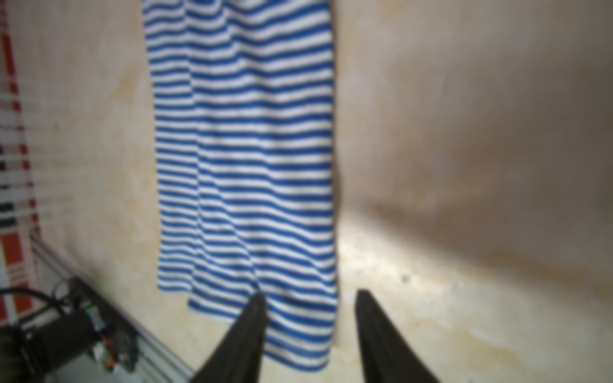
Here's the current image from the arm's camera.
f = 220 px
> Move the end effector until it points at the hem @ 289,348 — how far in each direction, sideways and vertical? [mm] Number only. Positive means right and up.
(-14, -89)
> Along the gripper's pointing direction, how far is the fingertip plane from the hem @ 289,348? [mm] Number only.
33
